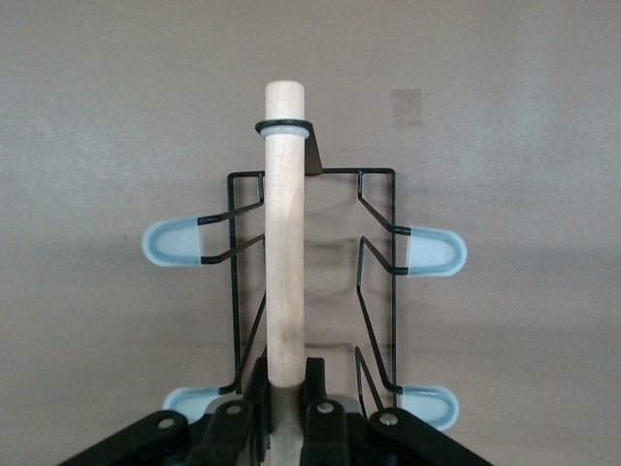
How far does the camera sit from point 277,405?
137 millimetres

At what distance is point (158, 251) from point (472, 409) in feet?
0.927

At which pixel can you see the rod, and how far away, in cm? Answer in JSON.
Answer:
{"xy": [286, 244], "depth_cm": 12.9}

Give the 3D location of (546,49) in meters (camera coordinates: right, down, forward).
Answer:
(0.177, -0.143, 0.283)

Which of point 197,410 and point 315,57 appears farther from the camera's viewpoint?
point 315,57

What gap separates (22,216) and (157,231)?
0.245 m

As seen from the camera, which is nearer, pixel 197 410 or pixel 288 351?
pixel 288 351

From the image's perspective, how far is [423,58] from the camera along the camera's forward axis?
0.289 meters

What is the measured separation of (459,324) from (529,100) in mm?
183

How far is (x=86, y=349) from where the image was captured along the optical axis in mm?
322

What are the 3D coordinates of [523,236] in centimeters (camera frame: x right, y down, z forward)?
(16.6, -0.1, 29.5)

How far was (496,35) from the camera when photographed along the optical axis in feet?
0.933

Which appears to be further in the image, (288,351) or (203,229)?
(203,229)

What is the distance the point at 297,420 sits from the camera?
13.7 cm

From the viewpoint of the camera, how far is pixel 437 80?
28.9 centimetres

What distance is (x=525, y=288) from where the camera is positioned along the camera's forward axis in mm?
298

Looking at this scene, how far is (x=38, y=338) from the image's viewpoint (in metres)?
0.324

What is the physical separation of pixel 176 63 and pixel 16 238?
202 millimetres

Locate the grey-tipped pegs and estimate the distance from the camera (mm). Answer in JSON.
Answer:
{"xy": [436, 250], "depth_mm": 153}
